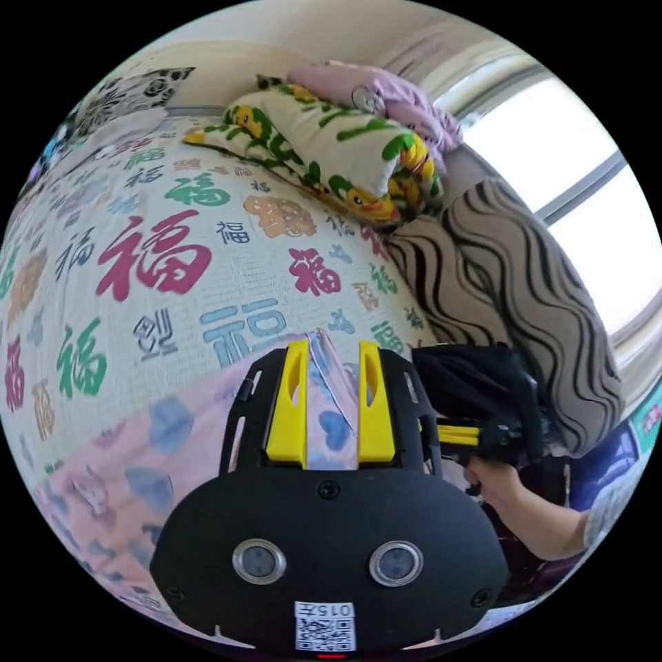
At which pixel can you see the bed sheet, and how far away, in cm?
[172,263], 25.8 cm

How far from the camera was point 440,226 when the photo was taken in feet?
2.009

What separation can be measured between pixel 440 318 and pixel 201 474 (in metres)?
0.789

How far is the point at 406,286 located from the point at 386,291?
0.153 metres

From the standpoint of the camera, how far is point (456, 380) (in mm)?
307

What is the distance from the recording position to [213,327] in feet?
0.884

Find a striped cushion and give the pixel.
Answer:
(524, 290)

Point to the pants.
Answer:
(137, 441)

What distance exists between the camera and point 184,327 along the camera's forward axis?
242 millimetres

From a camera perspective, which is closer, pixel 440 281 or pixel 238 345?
pixel 238 345

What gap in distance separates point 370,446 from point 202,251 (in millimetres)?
413

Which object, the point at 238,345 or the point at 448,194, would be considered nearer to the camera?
the point at 238,345

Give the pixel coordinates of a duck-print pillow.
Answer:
(325, 145)

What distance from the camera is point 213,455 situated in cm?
19.9

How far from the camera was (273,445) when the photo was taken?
0.064 meters

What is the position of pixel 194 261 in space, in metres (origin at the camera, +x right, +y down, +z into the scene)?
(-0.256, -0.142, 0.284)

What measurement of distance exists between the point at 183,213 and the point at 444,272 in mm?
806

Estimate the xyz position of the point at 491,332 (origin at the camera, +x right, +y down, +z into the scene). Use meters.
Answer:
(0.576, -0.024, 0.561)

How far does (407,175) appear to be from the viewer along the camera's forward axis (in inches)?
20.41

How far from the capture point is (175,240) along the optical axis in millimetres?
273

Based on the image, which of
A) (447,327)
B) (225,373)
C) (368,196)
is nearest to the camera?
(225,373)
